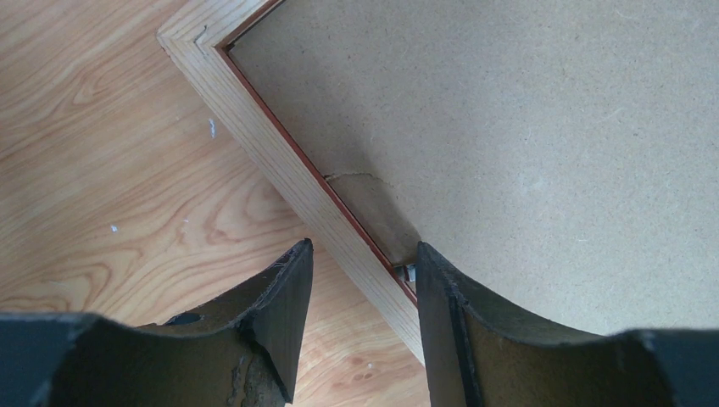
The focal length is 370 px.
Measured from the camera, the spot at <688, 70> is 135 mm away.
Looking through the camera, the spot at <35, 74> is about 134 mm away.
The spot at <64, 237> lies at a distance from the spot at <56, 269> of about 18 mm.
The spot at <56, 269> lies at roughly 163 mm from the camera.
